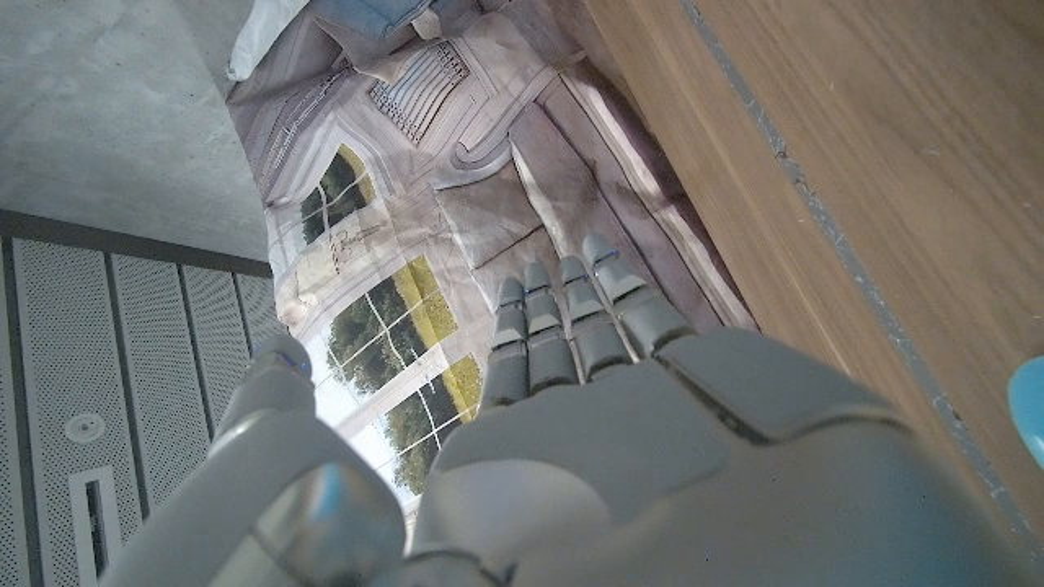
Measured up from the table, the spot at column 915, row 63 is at 0.0 cm.
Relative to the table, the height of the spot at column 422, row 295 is 45.6 cm.
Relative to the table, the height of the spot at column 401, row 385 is 55.5 cm.
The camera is 16.8 cm above the table.
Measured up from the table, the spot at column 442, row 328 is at 43.8 cm.
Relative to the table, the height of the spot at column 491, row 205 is 29.3 cm.
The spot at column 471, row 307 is 38.1 cm above the table.
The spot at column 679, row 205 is 1.5 cm above the table.
